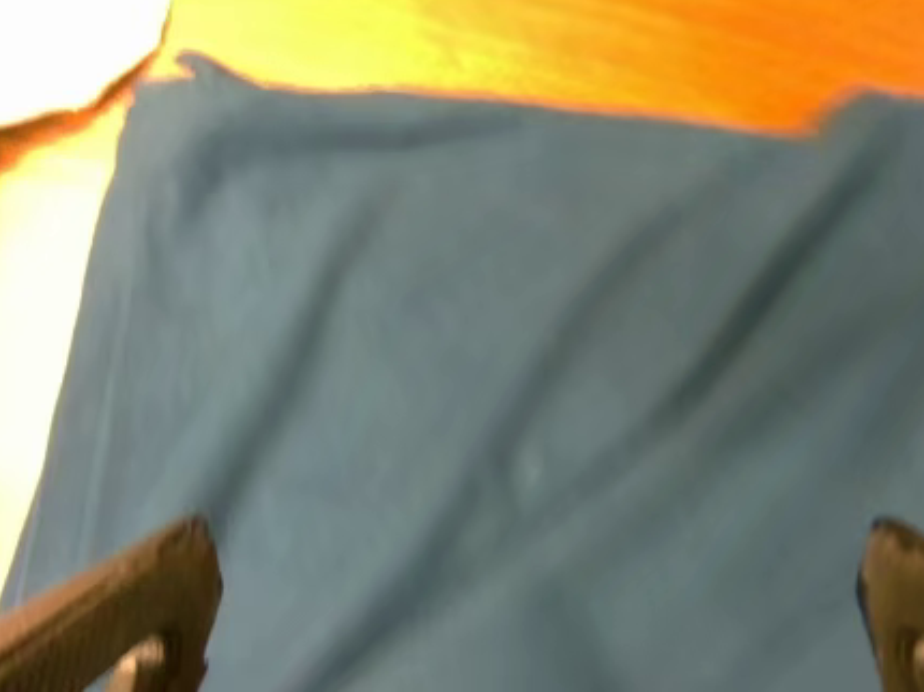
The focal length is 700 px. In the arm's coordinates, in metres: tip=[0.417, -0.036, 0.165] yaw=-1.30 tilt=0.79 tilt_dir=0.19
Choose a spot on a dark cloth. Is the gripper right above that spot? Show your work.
Dark cloth: pixel (540, 362)
Going straight down, the gripper lands at: (499, 547)
Gap right in the image ≈ 0.013 m
Gap up in the image ≈ 0.071 m
Image right, in the arm's axes = (cos(yaw), sin(yaw)) = (cos(-1.30), sin(-1.30)) = (0.267, -0.964)
Image up, in the arm's axes = (-sin(yaw), cos(yaw)) = (0.964, 0.267)
Move = gap right × image right + gap up × image up = 0.013 × (0.267, -0.964) + 0.071 × (0.964, 0.267) = (0.072, 0.006) m
Target = tip + move = (0.417, -0.036) + (0.072, 0.006) = (0.489, -0.030) m
Distance to move = √(0.072² + 0.006²) = 0.072 m
Lined up (within 0.02 m)? 0.072 ≥ 0.02, so no
